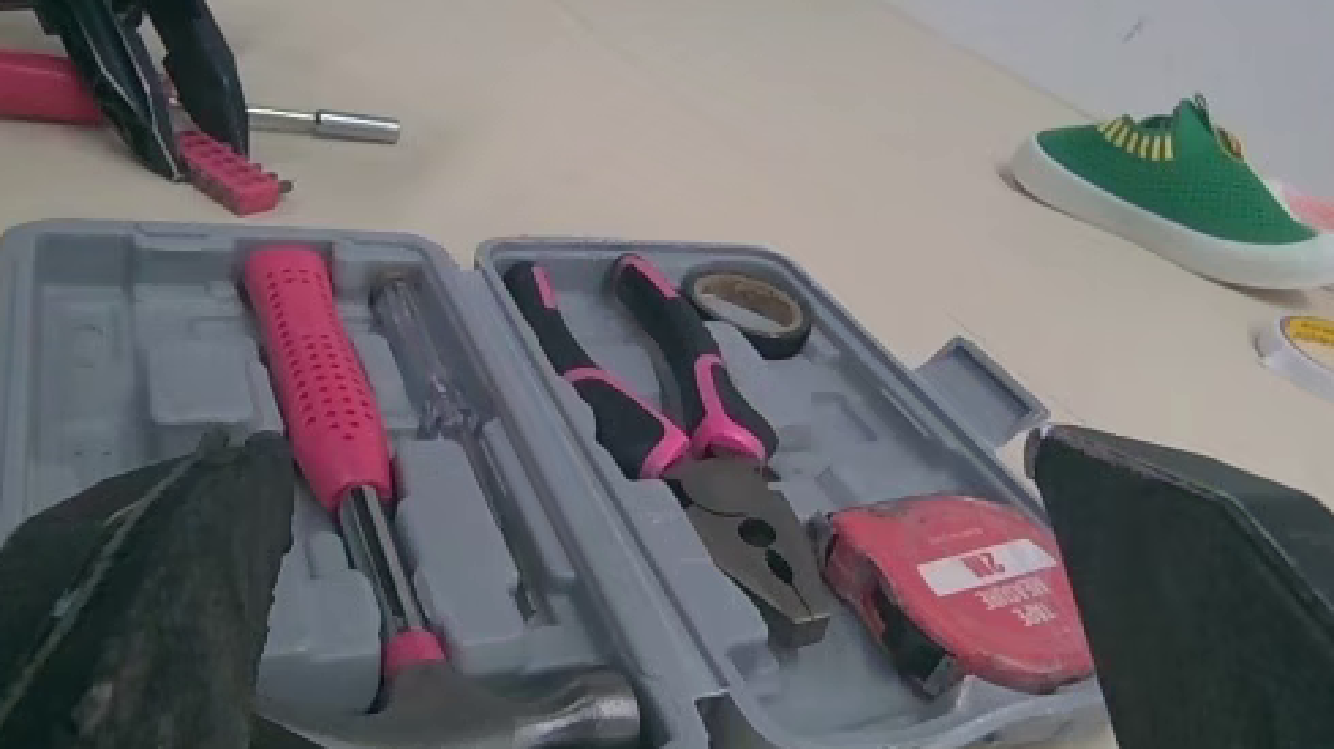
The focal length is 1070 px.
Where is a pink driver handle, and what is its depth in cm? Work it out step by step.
Position in the image: (325, 390)
Edge pixels: (277, 390), (360, 365)
Size in pixels = √((360 - 277)² + (390 - 365)²) = 87 px
Physical size ≈ 2.1 cm
Depth = focal length · physical size / size in pixels = 1070 · 2.1 / 87 = 25.8 cm
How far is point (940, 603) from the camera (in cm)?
23.4
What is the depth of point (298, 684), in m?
0.191
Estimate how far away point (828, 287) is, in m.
0.414
